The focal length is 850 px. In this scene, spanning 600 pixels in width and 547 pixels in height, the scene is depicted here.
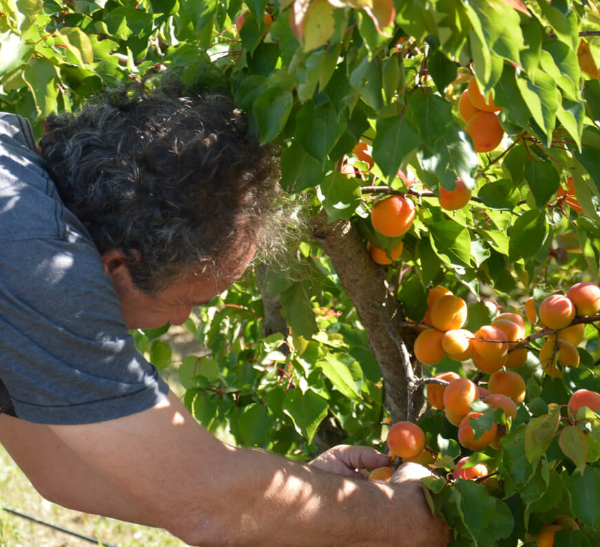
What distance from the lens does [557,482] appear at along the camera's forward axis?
1205 mm

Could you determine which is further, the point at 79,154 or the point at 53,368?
the point at 79,154

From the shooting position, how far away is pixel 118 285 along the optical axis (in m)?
1.28

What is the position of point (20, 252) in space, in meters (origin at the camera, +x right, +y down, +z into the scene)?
(-0.34, -0.03, 1.02)

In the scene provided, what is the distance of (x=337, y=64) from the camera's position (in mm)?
949

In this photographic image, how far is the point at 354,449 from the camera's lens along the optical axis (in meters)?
1.63

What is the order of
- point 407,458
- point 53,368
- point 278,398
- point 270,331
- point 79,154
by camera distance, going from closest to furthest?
point 53,368
point 79,154
point 407,458
point 278,398
point 270,331

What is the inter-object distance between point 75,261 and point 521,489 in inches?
26.4

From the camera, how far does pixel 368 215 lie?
1511 millimetres

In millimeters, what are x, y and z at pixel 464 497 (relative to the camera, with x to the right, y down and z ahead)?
(241, 328, 1234)

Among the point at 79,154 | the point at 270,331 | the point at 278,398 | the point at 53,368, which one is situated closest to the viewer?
the point at 53,368

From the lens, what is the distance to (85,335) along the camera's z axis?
104 cm

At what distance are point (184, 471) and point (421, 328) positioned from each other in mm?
687

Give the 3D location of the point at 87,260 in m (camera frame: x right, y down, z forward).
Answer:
(-0.27, -0.02, 1.08)

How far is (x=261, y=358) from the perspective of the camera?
1903mm

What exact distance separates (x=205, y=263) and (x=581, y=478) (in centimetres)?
60

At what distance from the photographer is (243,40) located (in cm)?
121

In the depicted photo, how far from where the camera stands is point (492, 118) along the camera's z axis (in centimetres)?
116

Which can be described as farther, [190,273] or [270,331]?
[270,331]

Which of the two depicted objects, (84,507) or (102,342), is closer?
(102,342)

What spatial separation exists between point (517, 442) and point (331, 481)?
0.28 m

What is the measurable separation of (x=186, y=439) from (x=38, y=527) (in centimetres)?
271

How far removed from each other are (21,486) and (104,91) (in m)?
2.97
